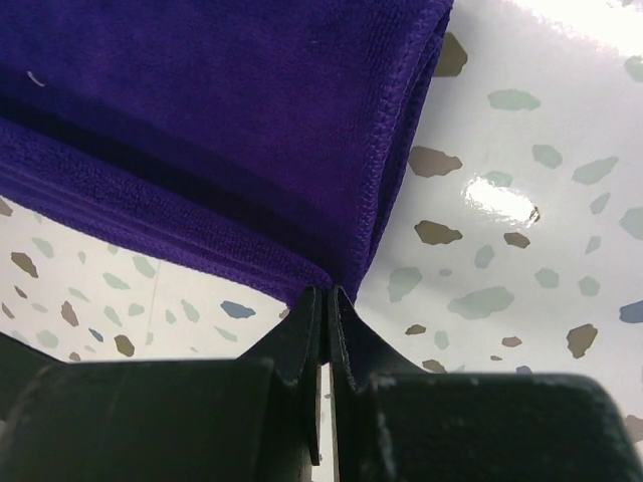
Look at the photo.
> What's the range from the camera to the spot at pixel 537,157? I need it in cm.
14.2
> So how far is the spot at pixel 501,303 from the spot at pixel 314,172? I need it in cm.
10.0
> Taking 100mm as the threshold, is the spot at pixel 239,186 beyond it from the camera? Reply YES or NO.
YES
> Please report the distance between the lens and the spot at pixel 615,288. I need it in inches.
6.3
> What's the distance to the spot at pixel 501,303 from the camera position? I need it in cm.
17.5
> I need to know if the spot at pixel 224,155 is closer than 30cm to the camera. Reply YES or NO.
YES
